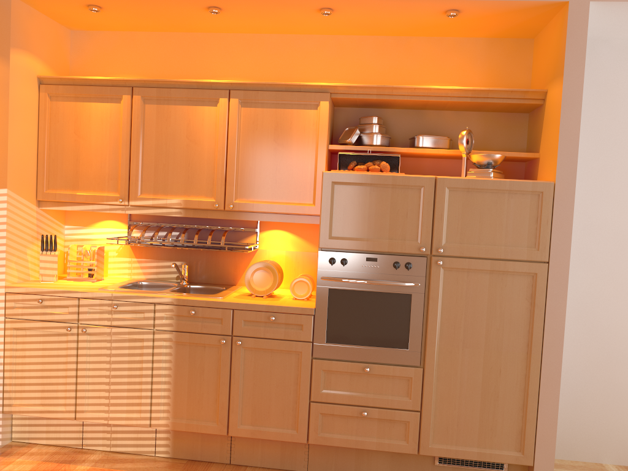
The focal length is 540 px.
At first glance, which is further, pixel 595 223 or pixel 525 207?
pixel 595 223

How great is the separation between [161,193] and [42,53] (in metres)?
1.16

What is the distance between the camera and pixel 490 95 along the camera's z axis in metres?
3.06

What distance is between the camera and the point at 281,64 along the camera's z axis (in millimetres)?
3502

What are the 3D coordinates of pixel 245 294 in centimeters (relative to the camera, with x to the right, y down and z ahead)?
(-41, 35, 326)

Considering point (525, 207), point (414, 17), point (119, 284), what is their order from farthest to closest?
point (119, 284)
point (414, 17)
point (525, 207)

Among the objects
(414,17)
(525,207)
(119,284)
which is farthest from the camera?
(119,284)

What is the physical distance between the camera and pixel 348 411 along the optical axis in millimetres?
2948

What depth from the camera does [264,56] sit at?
3.51 m

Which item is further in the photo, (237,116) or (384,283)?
(237,116)

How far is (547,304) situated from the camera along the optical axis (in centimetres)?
281

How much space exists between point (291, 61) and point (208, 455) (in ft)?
8.08

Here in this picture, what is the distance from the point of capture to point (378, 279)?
2902 millimetres

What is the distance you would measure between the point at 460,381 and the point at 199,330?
4.75ft

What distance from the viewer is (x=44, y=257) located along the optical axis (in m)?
3.34

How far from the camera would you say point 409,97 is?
313 centimetres

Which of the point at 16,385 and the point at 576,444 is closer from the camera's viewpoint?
the point at 16,385

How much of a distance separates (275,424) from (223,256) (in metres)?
1.15

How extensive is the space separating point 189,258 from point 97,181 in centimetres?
75

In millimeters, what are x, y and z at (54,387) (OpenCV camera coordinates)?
(-1502, 881, 3144)

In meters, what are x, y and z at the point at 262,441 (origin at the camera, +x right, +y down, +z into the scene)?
(-0.30, 1.18, 3.10)

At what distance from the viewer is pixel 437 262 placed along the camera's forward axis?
112 inches

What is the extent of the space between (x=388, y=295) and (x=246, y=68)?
68.9 inches
